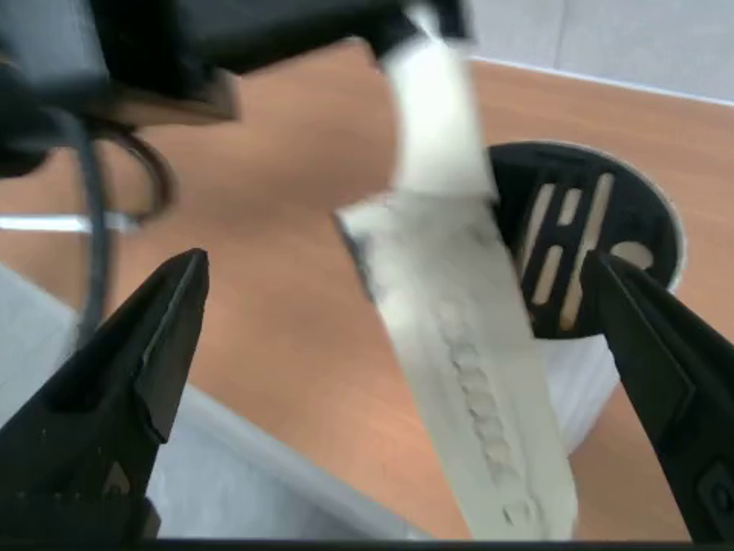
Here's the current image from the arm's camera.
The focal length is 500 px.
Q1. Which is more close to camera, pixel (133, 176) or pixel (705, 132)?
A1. Pixel (705, 132)

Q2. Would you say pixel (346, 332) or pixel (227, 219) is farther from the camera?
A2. Pixel (227, 219)

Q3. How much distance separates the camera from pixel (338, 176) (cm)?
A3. 64.7cm

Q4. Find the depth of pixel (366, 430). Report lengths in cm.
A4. 42.8cm

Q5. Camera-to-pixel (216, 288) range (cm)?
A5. 55.5cm

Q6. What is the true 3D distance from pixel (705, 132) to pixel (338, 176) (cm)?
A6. 43.5cm

